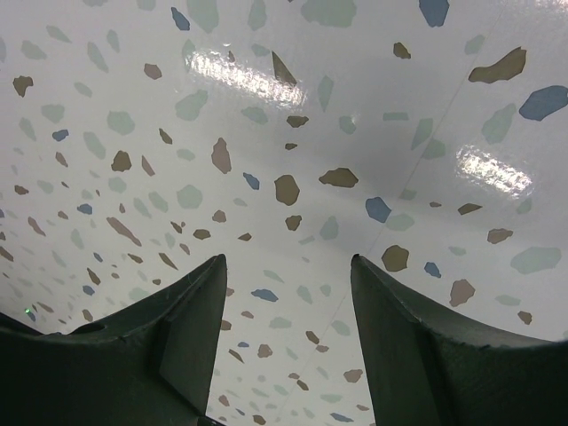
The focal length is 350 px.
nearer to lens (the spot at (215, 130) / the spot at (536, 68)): The spot at (536, 68)
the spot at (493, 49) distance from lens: 12.9 centimeters
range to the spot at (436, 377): 6.2 centimeters
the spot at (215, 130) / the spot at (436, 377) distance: 15.9 centimeters
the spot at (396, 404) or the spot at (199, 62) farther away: The spot at (199, 62)
